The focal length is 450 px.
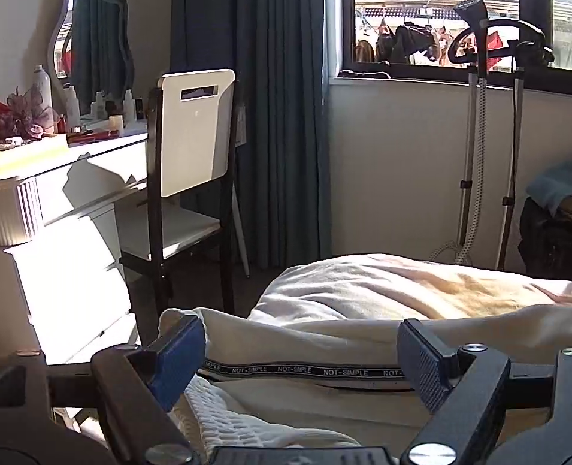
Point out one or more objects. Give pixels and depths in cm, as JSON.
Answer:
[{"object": "white-backed chair", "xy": [191, 154], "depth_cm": 124.8}, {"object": "white dresser", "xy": [66, 250], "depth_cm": 97.7}, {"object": "garment steamer stand", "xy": [476, 117], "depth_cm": 133.8}, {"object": "cream garment", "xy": [455, 328], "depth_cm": 35.1}]

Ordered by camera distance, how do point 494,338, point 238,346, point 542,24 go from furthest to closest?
point 542,24
point 238,346
point 494,338

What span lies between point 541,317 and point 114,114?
1385mm

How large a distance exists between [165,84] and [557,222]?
1243mm

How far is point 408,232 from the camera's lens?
1.807 m

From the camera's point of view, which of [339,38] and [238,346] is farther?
[339,38]

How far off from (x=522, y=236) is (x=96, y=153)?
1319 mm

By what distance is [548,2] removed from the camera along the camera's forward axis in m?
1.403

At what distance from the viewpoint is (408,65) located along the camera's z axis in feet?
5.497

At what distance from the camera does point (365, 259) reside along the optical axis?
2.107 ft

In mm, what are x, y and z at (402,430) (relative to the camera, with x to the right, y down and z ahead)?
(95, 165, 340)

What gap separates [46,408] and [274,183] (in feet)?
5.986

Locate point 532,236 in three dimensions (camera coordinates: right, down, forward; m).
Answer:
(0.785, 0.019, 1.287)

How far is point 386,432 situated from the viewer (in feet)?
1.116

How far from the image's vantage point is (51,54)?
1155 mm

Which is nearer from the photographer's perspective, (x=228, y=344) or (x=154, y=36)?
(x=228, y=344)

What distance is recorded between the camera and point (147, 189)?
3.856 feet

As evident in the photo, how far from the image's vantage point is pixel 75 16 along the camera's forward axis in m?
1.211
